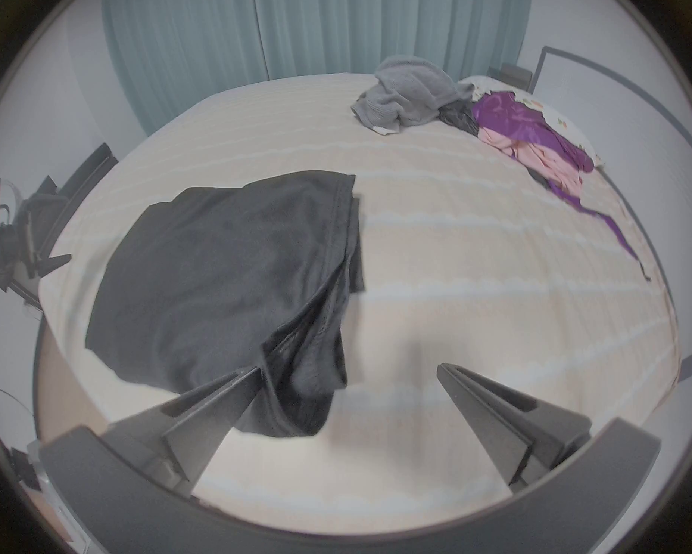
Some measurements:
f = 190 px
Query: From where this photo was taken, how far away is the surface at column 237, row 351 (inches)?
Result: 4.5 inches
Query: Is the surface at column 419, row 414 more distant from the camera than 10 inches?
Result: no
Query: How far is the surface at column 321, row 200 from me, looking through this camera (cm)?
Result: 16.4 centimeters
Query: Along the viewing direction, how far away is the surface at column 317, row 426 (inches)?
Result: 3.9 inches
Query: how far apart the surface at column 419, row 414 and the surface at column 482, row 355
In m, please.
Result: 0.061 meters
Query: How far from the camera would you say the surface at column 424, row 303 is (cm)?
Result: 13.8 centimeters
